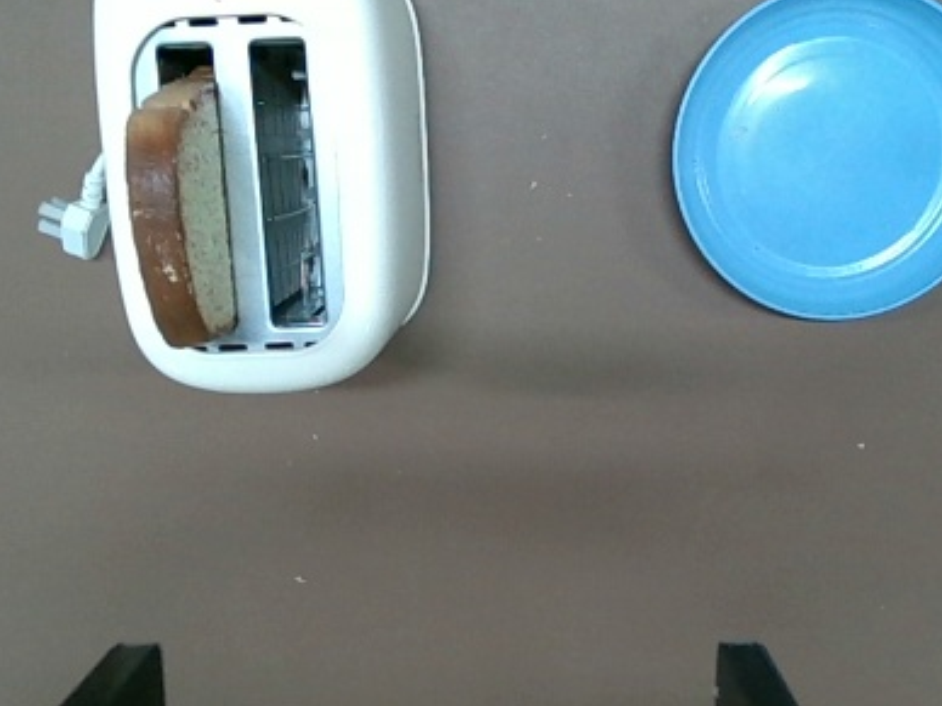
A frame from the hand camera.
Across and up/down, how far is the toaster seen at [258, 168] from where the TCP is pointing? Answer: left 101 millimeters, up 102 millimeters
